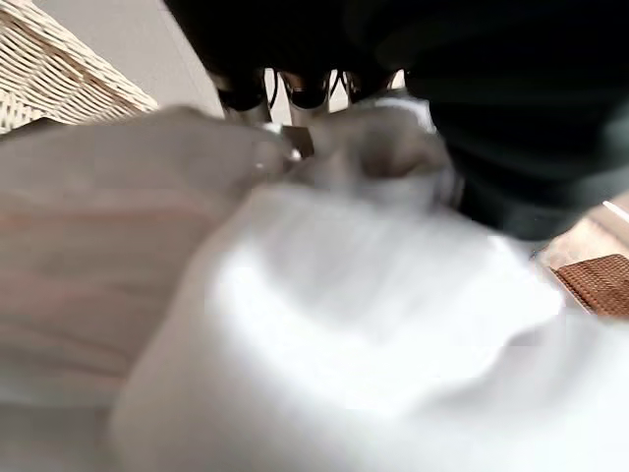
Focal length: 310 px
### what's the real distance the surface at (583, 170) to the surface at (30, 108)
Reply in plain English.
The actual distance between the surface at (583, 170) and the surface at (30, 108) is close to 0.326 metres.

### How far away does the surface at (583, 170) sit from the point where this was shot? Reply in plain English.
The range from the camera to the surface at (583, 170) is 0.056 metres.

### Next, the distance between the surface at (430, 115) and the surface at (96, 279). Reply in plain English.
In the real scene, the surface at (430, 115) and the surface at (96, 279) are separated by 0.126 metres, point to point.

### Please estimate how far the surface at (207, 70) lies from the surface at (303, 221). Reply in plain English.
The distance from the surface at (207, 70) to the surface at (303, 221) is 0.060 metres.

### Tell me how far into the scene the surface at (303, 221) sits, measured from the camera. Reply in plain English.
From the look of it, the surface at (303, 221) is 0.084 metres from the camera.

